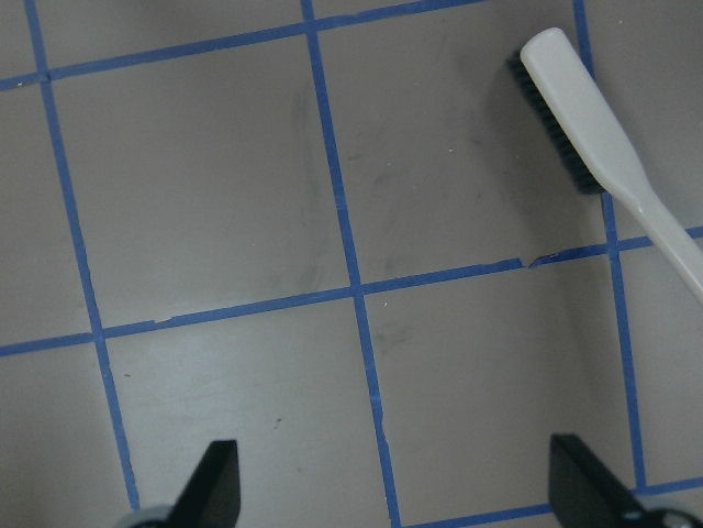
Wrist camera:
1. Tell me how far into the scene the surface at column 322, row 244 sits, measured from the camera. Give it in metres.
Maybe 0.464 m.
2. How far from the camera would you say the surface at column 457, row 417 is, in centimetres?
The surface at column 457, row 417 sits about 47.9 cm away.
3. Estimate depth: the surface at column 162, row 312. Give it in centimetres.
It's roughly 46.9 cm from the lens.
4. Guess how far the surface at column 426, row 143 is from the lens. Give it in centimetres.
Somewhere near 45.5 cm.
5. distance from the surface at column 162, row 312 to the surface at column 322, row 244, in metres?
Straight line: 0.161 m.
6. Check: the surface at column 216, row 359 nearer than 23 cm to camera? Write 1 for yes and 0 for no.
0
